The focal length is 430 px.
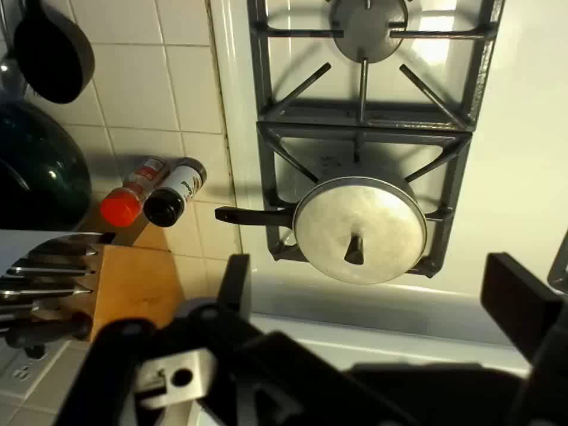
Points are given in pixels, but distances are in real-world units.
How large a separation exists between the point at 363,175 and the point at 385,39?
14.9cm

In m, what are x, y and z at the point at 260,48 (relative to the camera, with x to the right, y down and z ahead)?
(-0.027, -0.192, 0.508)

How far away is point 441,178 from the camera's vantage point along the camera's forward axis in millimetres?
571

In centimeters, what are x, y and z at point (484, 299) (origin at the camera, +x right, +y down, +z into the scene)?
(7.4, 3.2, 15.8)

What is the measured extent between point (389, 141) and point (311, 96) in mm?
114

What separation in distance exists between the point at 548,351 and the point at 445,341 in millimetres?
675

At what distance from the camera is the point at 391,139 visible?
535mm

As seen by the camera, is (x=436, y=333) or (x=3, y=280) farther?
(x=436, y=333)

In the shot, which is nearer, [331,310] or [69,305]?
[69,305]

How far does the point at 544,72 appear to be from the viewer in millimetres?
461

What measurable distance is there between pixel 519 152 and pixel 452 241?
155 millimetres

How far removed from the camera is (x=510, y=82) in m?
0.475

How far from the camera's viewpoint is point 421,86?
471 millimetres

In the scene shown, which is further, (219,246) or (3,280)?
(219,246)

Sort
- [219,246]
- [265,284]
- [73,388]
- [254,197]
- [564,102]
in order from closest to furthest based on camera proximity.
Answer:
[73,388], [564,102], [254,197], [219,246], [265,284]

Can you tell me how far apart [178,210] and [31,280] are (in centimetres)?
18.5

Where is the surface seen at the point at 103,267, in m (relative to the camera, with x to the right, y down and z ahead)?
(-0.229, 0.069, 0.553)

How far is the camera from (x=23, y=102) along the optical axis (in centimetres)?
60.8

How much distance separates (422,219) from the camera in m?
0.492

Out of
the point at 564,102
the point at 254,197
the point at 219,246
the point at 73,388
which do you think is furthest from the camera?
the point at 219,246

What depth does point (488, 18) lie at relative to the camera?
1.440 feet

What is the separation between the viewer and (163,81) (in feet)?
1.823

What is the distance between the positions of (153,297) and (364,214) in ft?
1.226
